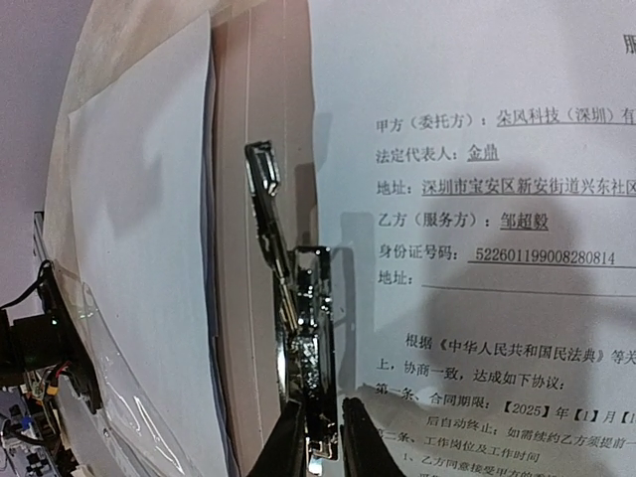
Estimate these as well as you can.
### depth check: the spot at pixel (113, 182) beyond the spot at pixel (350, 439)? (yes/no)
Yes

### depth check: the spot at pixel (423, 265) beyond the spot at pixel (202, 249)? (yes/no)
No

### depth check: the spot at pixel (485, 260) beyond the spot at pixel (242, 317)? (yes/no)
No

### What is the depth value of the spot at pixel (294, 288)? A rough figure will do. Write numbers in words.
Nine centimetres

### How far is the spot at pixel (113, 182) to the spot at pixel (202, 249)? A rough figure will do. Write numbers in words.
Eleven centimetres

